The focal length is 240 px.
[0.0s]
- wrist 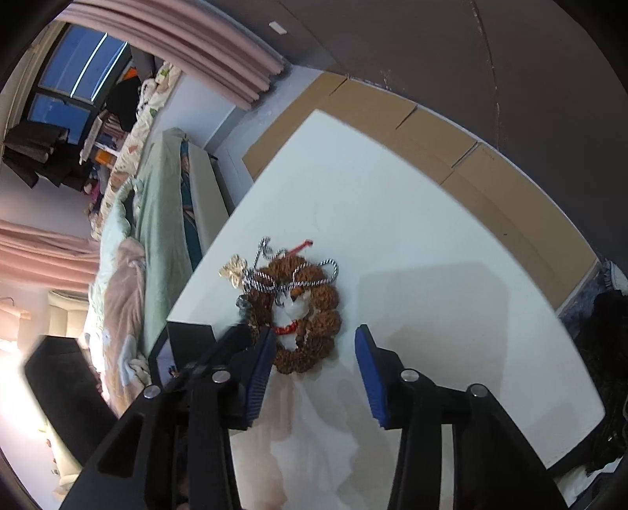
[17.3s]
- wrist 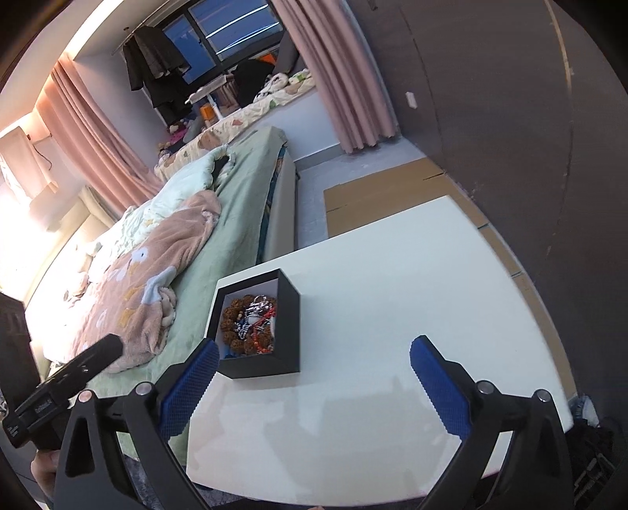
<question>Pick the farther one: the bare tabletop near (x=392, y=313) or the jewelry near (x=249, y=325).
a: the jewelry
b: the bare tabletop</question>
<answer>a: the jewelry</answer>
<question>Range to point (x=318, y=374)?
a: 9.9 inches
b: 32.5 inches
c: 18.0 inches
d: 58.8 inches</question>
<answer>a: 9.9 inches</answer>
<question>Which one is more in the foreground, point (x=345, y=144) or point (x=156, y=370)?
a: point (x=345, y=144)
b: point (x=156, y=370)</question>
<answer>b: point (x=156, y=370)</answer>
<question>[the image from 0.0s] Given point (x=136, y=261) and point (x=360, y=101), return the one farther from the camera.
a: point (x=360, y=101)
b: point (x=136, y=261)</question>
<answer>a: point (x=360, y=101)</answer>
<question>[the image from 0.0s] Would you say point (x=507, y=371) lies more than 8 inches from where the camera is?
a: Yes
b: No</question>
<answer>b: No</answer>
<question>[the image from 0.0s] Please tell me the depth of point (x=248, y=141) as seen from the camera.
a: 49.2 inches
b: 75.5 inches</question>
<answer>a: 49.2 inches</answer>
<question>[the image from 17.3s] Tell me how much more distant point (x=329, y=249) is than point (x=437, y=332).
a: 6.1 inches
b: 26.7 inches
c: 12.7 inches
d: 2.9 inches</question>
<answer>a: 6.1 inches</answer>
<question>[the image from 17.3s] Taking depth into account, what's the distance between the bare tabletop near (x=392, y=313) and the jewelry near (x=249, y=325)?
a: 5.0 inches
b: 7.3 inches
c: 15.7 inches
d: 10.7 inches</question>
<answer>b: 7.3 inches</answer>
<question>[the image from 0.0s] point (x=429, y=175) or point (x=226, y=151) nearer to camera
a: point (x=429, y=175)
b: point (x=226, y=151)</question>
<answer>a: point (x=429, y=175)</answer>
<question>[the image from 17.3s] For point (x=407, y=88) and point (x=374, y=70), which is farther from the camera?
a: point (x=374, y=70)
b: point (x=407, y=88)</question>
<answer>a: point (x=374, y=70)</answer>
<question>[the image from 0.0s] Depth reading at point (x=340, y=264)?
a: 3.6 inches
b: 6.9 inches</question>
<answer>b: 6.9 inches</answer>
